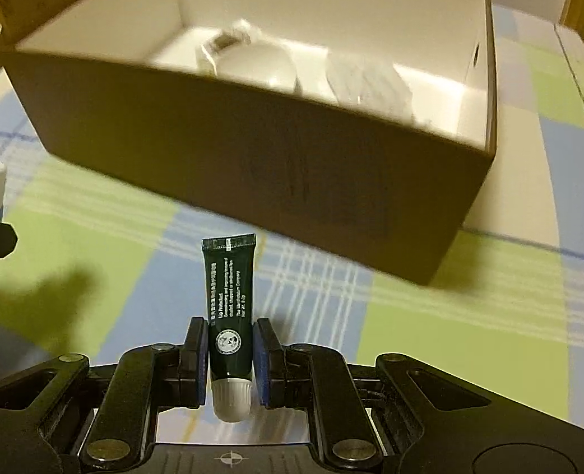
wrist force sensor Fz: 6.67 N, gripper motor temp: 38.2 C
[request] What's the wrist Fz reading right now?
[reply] The wrist force sensor reads 6.67 N on Fz.
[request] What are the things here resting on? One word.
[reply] Tablecloth
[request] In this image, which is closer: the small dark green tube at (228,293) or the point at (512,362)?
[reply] the small dark green tube at (228,293)
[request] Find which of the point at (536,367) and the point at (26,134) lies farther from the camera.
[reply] the point at (26,134)
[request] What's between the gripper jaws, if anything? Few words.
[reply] A small dark green tube
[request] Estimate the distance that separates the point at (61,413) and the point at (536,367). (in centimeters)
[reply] 25.5 cm
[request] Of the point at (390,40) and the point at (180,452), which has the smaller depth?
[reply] the point at (180,452)
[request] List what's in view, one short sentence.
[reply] There's a dark green tube with a white cap, an open box with whitish items inside, a plaid cloth and the black gripper.
